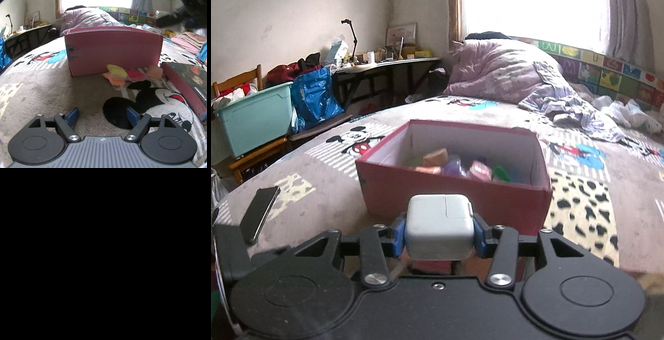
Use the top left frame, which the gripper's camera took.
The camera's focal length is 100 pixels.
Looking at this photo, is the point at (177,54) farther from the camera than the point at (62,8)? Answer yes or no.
no
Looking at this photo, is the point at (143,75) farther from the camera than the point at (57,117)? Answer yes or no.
yes
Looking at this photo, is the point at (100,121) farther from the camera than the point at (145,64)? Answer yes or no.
no
